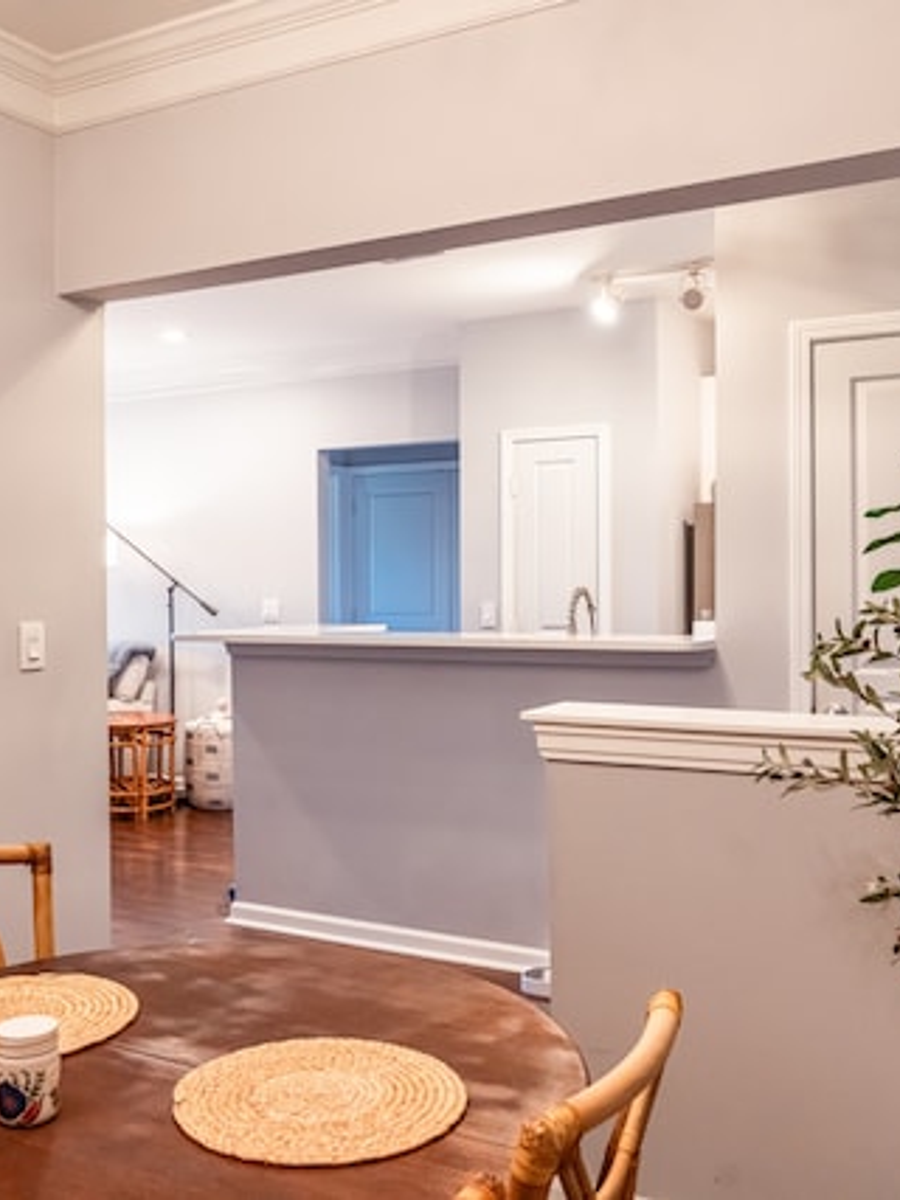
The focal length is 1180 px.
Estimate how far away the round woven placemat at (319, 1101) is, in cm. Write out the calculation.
Opposite edges: (170, 1101), (468, 1101)
Actual size ≈ 31.1 cm
Size in pixels = 468 - 170 = 298 px
Depth = focal length · actual size / size in pixels = 1180 · 31.1 / 298 = 123.1 cm
